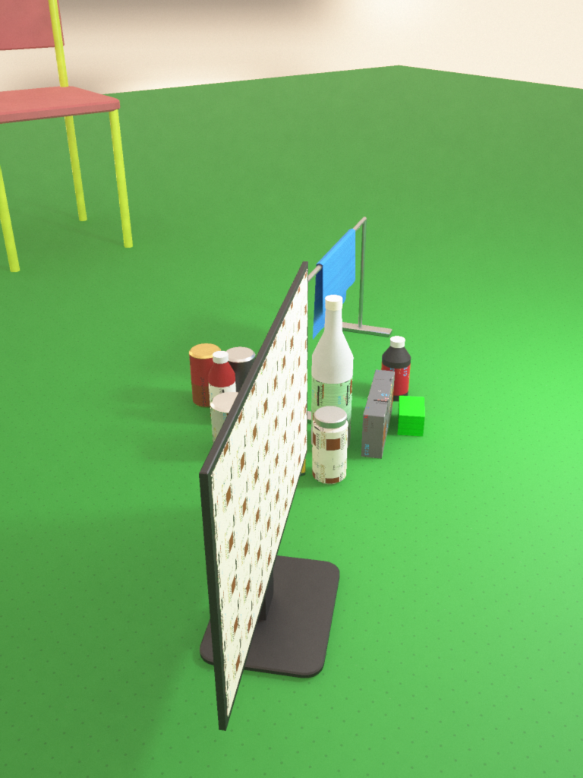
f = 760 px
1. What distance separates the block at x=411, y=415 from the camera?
1.49 metres
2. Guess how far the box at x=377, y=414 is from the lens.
1.40 metres
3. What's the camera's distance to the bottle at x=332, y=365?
1.37 metres
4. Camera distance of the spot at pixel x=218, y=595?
0.73 metres
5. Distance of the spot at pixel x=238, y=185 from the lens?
3.23 metres
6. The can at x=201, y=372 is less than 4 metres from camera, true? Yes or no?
yes
